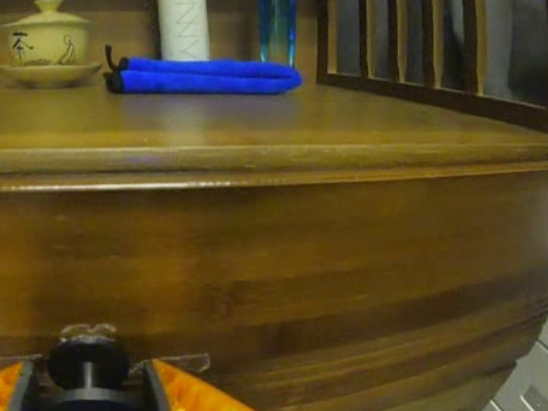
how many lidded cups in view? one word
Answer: One
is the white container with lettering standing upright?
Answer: Yes, it's upright.
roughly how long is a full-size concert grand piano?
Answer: About 2.7 m (9 ft)
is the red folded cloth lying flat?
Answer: It's lying flat, but the cloth is blue, not red.
The saucer @ (50,77) is how far from the camera in cm? No need to be exact. Digits only.
Answer: 31
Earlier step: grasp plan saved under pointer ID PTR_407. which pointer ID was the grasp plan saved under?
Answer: The grasp plan was saved under PTR_407.
